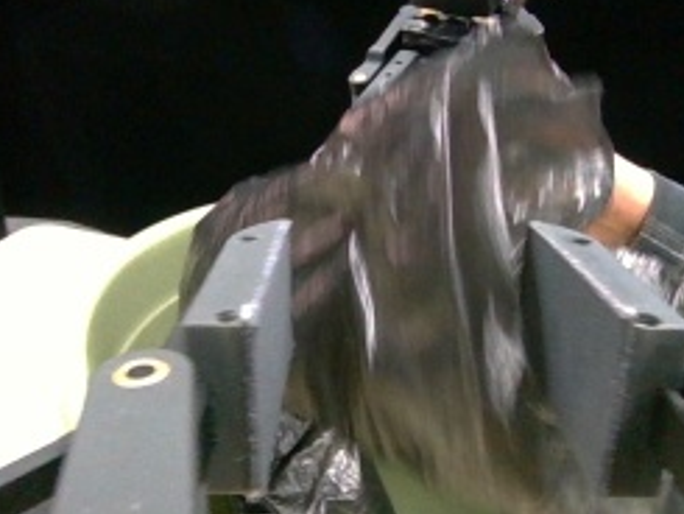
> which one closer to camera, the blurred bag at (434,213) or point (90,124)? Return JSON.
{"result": "blurred bag at (434,213)"}
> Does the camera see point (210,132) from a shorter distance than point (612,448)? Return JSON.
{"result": false}
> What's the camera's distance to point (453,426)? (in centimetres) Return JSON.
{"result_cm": 11.4}
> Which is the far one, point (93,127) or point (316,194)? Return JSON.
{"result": "point (93,127)"}
